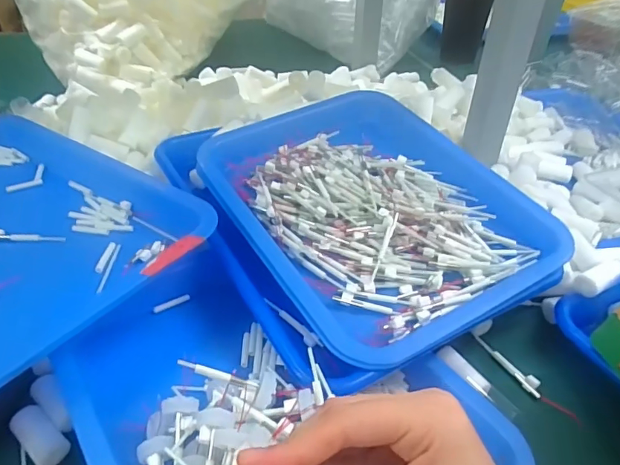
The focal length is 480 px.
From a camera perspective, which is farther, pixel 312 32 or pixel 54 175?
pixel 312 32

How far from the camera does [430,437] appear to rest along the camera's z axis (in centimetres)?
18.1

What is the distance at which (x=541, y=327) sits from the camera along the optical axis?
402 mm

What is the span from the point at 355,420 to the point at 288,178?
269 millimetres

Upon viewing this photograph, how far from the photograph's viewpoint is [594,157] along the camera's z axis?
1.950ft

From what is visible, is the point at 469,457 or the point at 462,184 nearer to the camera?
the point at 469,457

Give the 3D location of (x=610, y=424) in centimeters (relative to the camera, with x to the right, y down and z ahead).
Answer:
(20.8, 13.3, 32.9)

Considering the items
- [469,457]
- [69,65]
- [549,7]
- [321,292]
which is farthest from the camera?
[549,7]

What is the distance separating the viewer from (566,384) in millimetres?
359

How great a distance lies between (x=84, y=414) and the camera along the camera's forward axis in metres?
0.273

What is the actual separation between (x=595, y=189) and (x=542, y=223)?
169 mm

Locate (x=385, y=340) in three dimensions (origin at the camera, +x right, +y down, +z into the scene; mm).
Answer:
(51, 74, 324)

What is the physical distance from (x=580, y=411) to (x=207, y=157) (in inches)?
14.38

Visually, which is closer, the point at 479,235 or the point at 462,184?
the point at 479,235

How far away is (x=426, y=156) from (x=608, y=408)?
0.260 m

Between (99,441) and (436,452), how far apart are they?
0.189 meters

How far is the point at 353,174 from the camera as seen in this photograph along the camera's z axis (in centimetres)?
41.8

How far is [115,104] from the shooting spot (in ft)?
1.713

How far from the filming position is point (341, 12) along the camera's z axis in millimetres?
796

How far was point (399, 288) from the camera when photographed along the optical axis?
1.192 feet

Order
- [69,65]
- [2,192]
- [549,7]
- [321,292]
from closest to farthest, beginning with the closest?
[321,292], [2,192], [69,65], [549,7]

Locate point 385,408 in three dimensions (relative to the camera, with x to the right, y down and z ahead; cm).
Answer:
(3.0, 7.0, 18.8)

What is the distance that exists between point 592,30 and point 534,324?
81.0cm
